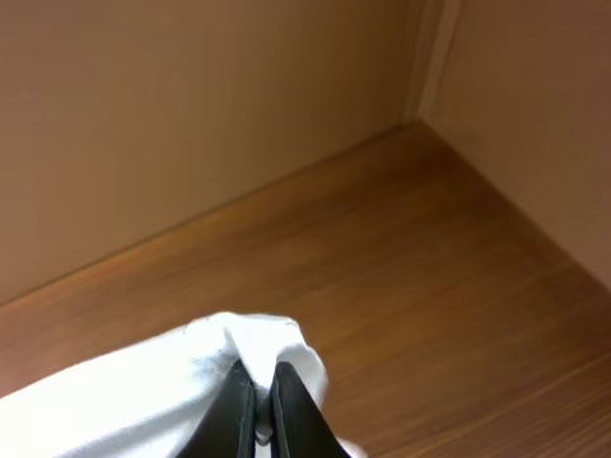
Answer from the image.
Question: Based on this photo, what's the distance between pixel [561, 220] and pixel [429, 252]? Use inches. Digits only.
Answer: 7.7

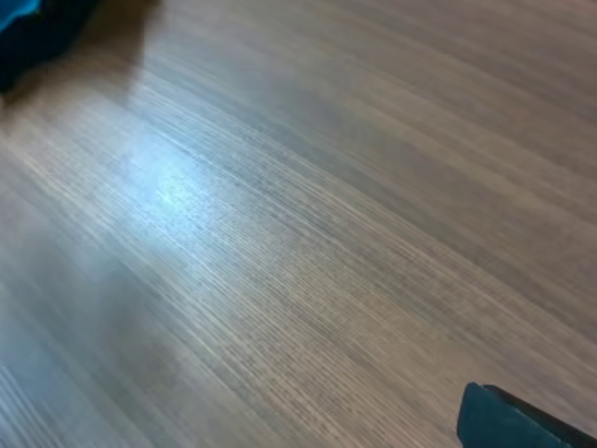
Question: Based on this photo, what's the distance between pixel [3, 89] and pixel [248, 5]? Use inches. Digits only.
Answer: 10.1

